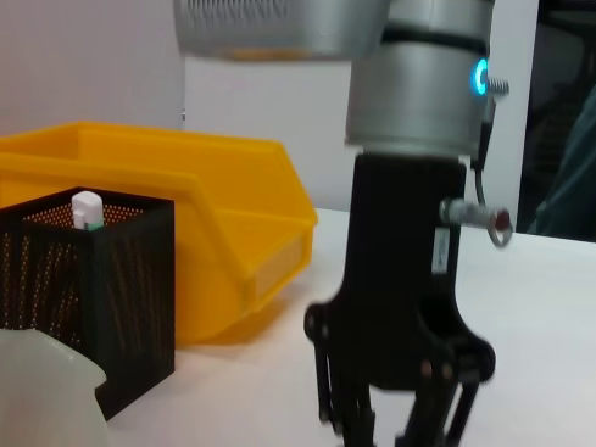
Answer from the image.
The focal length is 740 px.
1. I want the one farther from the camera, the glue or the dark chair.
The dark chair, it's more distant.
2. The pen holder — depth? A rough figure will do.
That's 15 in.
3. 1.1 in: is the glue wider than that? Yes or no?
no
